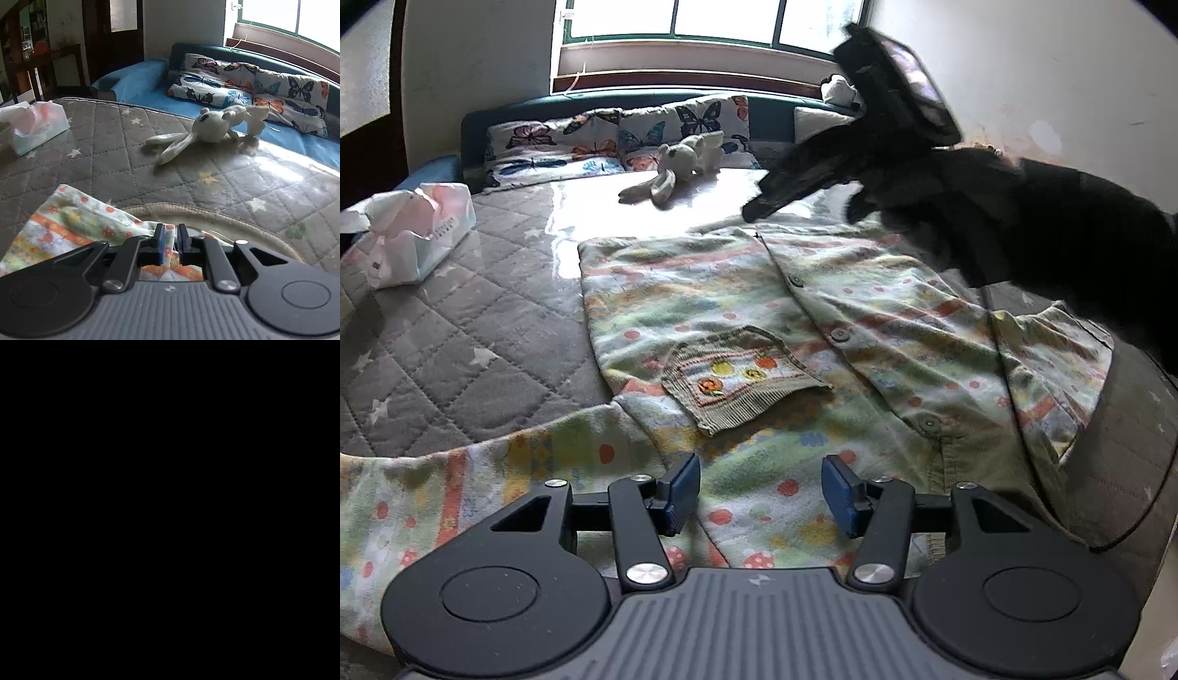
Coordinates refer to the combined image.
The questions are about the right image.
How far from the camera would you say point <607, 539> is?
That's 5.2in.
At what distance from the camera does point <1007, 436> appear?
The camera is 8.0in from point <1007, 436>.
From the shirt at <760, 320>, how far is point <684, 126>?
About 60.8in, straight-line.
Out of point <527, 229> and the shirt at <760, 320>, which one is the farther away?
Probably point <527, 229>.
